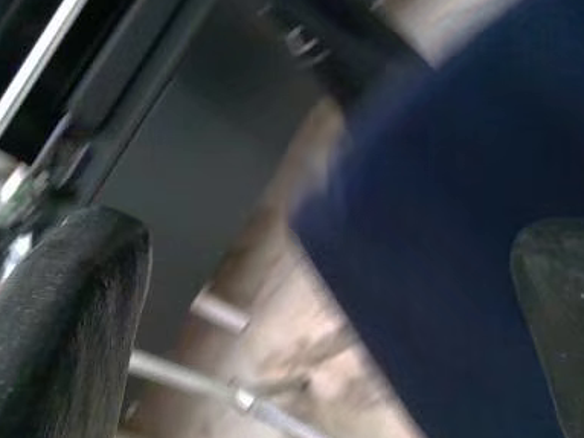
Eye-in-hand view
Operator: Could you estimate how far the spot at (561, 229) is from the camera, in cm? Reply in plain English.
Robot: 9 cm from the camera.
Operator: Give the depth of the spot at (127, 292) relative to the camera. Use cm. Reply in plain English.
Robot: Maybe 8 cm.
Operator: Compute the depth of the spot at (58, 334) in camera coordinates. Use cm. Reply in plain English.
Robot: 6 cm or so.
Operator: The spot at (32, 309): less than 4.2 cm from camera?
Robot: no
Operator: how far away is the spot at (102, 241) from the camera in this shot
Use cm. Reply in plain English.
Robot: The camera is 8 cm from the spot at (102, 241).
